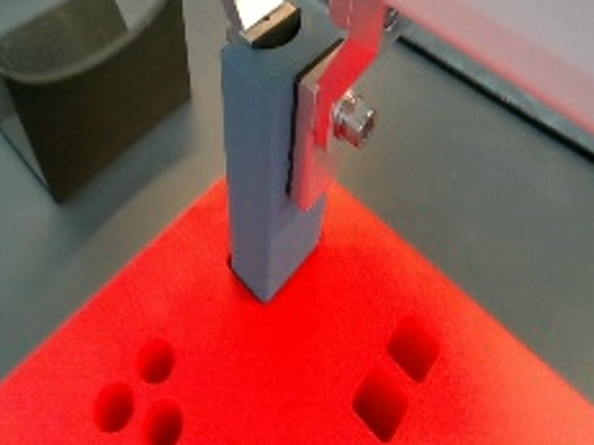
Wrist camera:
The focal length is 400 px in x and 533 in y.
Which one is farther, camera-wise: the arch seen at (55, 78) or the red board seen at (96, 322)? The more distant is the arch.
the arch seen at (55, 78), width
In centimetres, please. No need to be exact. 14 centimetres or so.
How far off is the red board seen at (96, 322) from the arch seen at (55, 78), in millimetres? They're about 121 millimetres apart.
